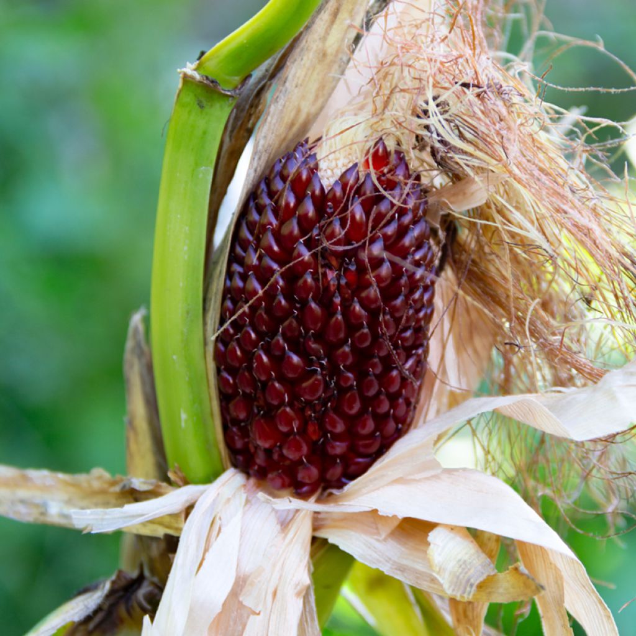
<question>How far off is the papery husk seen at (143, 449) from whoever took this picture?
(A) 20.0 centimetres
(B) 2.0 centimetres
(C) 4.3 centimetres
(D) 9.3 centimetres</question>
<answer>A</answer>
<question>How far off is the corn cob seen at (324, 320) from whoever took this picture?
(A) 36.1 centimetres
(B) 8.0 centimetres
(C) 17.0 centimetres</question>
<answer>C</answer>
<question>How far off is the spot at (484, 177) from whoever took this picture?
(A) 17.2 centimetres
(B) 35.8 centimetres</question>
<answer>A</answer>
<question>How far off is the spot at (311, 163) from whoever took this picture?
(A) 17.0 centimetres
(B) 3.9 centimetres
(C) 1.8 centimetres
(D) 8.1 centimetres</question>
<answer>A</answer>
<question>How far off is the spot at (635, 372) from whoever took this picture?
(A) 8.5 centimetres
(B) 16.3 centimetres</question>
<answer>B</answer>
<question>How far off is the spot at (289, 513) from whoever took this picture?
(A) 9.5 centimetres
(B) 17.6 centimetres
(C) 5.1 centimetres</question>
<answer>B</answer>
